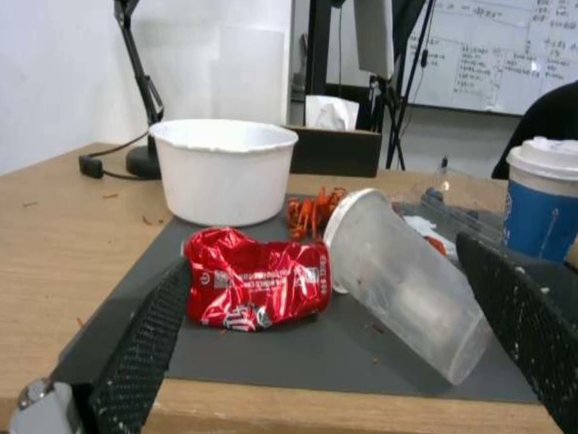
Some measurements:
What's the range from the camera to the can at column 259, row 285? About 283mm.
For this image, determine the depth of pixel column 8, row 207. About 472mm.
Can you tell how far pixel column 344, row 213 is from the camera? About 298mm.
